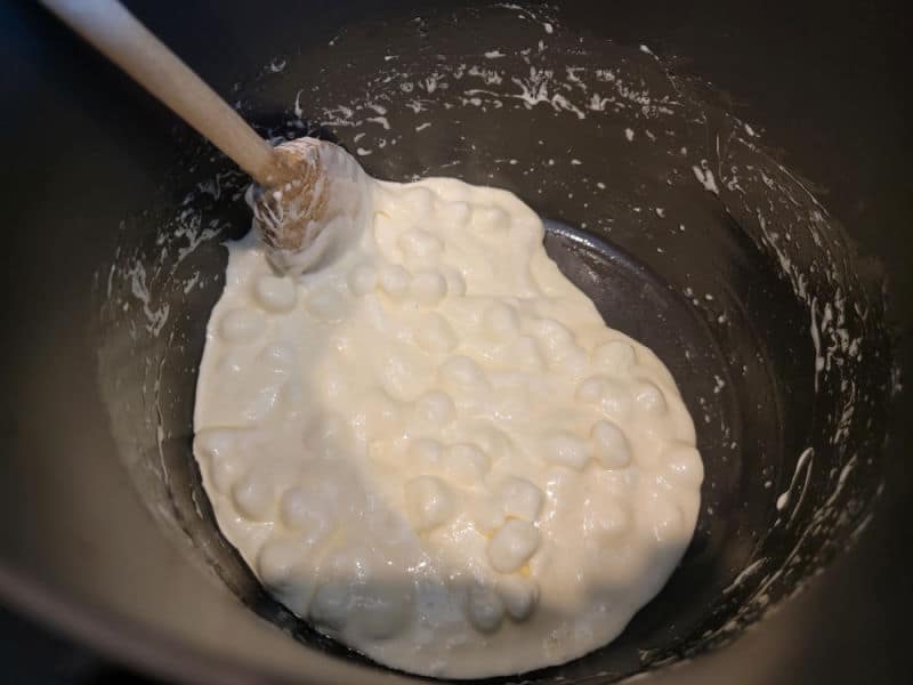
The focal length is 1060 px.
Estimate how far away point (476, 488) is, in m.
0.319
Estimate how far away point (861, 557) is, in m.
0.250
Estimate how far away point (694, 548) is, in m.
0.330
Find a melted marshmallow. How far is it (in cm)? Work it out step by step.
Location: (441, 437)
Edges: (231, 246), (632, 611)
Span in pixels = √((632 - 231)² + (611 - 246)²) = 542 px
Actual span ≈ 16.7 cm
Depth = focal length × actual span / span in pixels = 1060 × 16.7 / 542 = 32.7 cm
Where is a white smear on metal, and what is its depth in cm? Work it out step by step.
Location: (796, 478)
Edges: (781, 510), (811, 448)
Span in pixels = √((811 - 781)² + (510 - 448)²) = 69 px
Actual span ≈ 2.1 cm
Depth = focal length × actual span / span in pixels = 1060 × 2.1 / 69 = 32.3 cm
